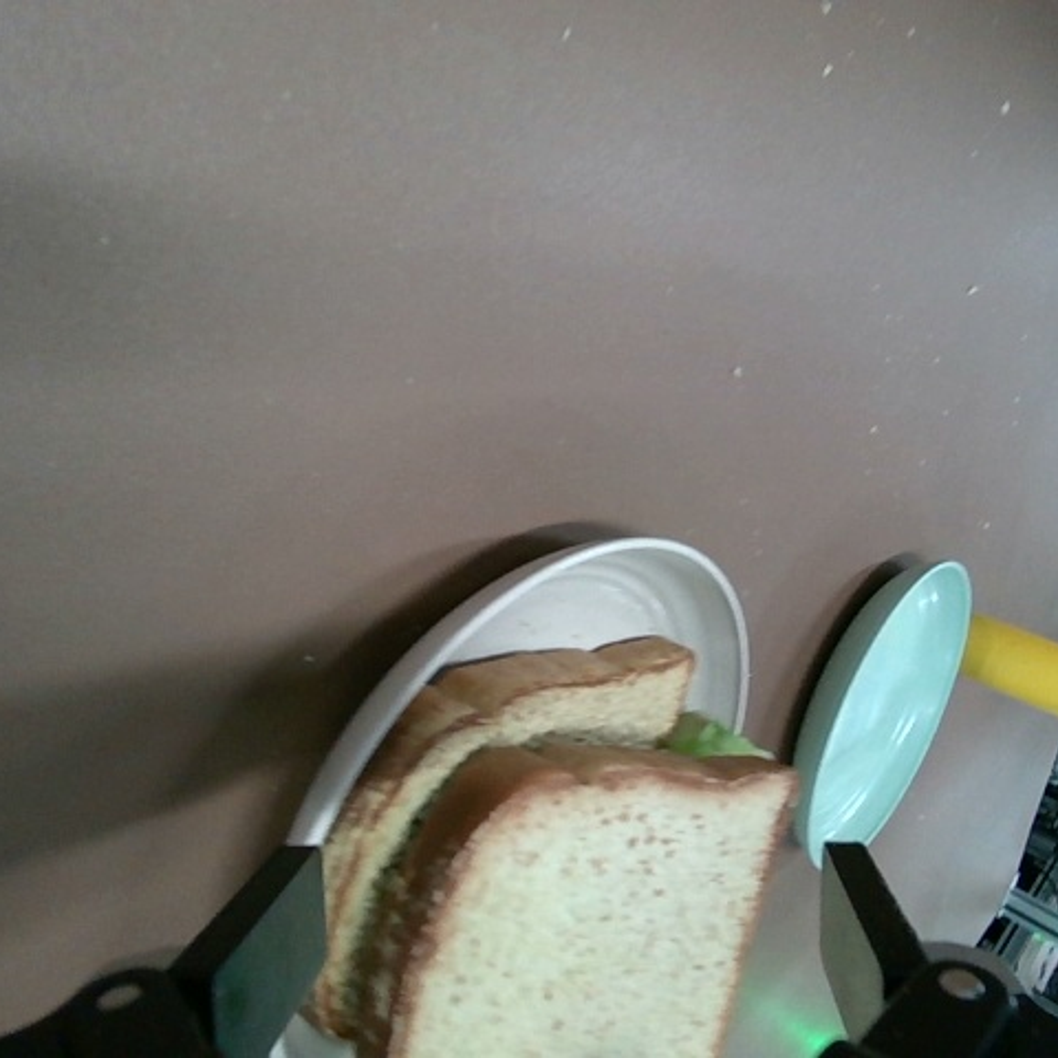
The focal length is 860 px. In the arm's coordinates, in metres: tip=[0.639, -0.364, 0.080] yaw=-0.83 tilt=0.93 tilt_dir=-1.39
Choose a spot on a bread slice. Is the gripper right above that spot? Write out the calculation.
Bread slice: pixel (585, 880)
Going straight down, the gripper lands at: (325, 676)
Gap right in the picture ≈ 0.026 m
Gap up in the picture ≈ -0.052 m
Picture right, in the arm's axes = (cos(yaw), sin(yaw)) = (cos(-0.83), sin(-0.83)) = (0.675, -0.738)
Picture up, in the arm's axes = (-sin(yaw), cos(yaw)) = (0.738, 0.675)
Move = gap right × picture right + gap up × picture up = 0.026 × (0.675, -0.738) + (-0.052) × (0.738, 0.675) = (-0.021, -0.054) m
Target = tip + move = (0.639, -0.364) + (-0.021, -0.054) = (0.618, -0.418) m
Length of the move = √((-0.021)² + (-0.054)²) = 0.058 m
Lined up (within 0.02 m)? 0.058 ≥ 0.02, so no
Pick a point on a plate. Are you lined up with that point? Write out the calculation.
Plate: pixel (893, 666)
Going straight down, the gripper lands at: (325, 676)
Gap right in the picture ≈ 0.365 m
Gap up in the picture ≈ -0.219 m
Picture right, in the arm's axes = (cos(yaw), sin(yaw)) = (cos(-0.83), sin(-0.83)) = (0.675, -0.738)
Picture up, in the arm's axes = (-sin(yaw), cos(yaw)) = (0.738, 0.675)
Move = gap right × picture right + gap up × picture up = 0.365 × (0.675, -0.738) + (-0.219) × (0.738, 0.675) = (0.085, -0.417) m
Target = tip + move = (0.639, -0.364) + (0.085, -0.417) = (0.724, -0.781) m
Length of the move = √(0.085² + (-0.417)²) = 0.426 m
Lined up (within 0.02 m)? 0.426 ≥ 0.02, so no
